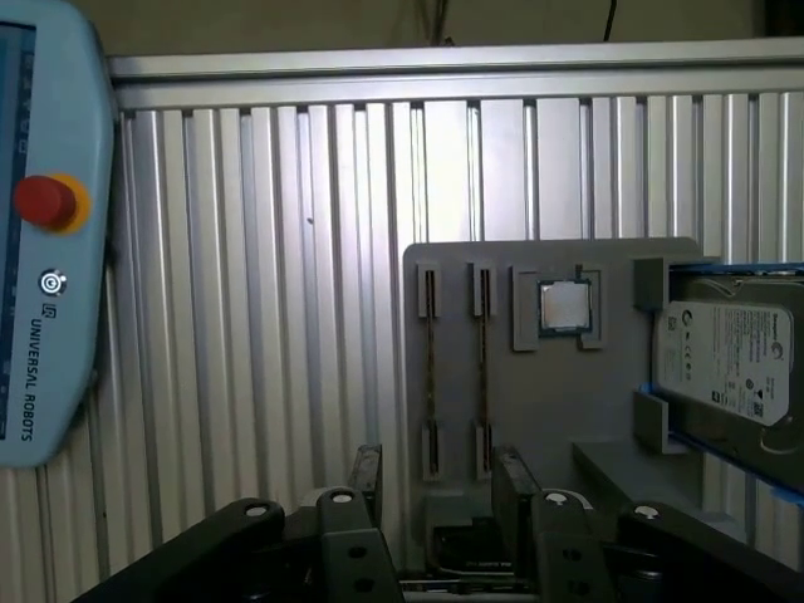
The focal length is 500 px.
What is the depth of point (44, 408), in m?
0.31
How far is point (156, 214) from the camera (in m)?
0.34
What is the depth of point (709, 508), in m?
0.36
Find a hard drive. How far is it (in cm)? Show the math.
Location: (730, 329)
Opposite edges: (727, 266), (727, 457)
Apparent size = 457 - 266 = 191 px
True size: about 10.5 cm
Distance from the camera = focal length * true size / apparent size = 500 * 10.5 / 191 = 27.5 cm
